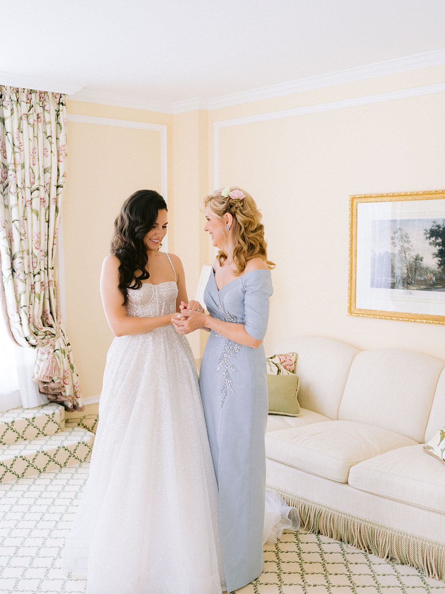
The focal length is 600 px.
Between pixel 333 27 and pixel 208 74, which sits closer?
pixel 333 27

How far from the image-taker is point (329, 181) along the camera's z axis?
4.41 metres

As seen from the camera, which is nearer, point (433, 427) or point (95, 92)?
point (433, 427)

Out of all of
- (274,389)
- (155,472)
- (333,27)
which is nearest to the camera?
(155,472)

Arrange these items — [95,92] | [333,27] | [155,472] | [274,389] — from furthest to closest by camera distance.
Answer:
[95,92], [274,389], [333,27], [155,472]

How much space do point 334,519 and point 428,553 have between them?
54 cm

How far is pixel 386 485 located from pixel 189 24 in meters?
2.63

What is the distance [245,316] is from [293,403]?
60.9 inches

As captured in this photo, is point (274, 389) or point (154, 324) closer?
point (154, 324)

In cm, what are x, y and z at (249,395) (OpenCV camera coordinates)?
(12, 44, 270)

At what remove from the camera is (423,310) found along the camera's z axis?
3.91 metres

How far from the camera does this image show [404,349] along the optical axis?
4.00 m

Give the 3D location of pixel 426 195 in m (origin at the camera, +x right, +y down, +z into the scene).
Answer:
(1.31, -0.65, 3.84)

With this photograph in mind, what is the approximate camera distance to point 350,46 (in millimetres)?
3615

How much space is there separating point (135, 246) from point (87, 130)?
2500 mm

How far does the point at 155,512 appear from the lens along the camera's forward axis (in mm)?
2620

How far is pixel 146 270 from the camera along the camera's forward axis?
2.80 metres

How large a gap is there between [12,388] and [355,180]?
3011mm

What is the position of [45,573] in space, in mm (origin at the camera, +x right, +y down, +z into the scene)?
(-871, 1356, 2940)

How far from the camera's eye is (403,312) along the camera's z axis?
13.2ft

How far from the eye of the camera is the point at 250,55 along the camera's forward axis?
3796mm

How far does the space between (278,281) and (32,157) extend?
2.10m

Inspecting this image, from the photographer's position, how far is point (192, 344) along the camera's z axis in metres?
5.38
